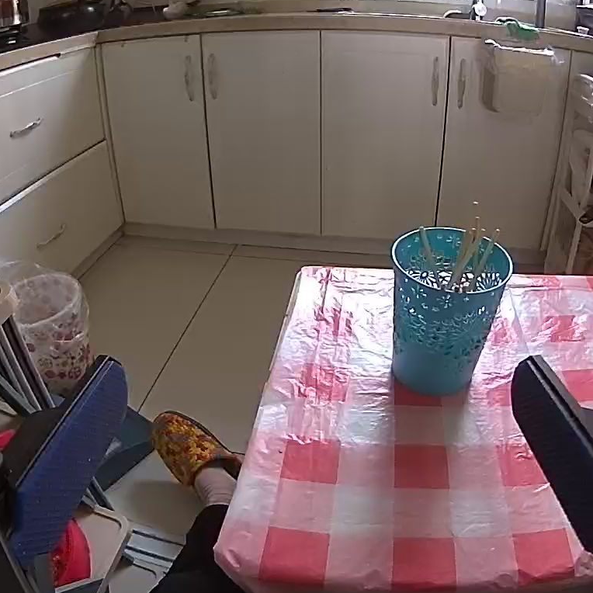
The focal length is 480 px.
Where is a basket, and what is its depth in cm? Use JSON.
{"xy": [442, 329], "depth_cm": 46.6}
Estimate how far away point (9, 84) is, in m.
1.023
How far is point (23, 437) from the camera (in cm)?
7.3
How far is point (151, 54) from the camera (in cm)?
139.6
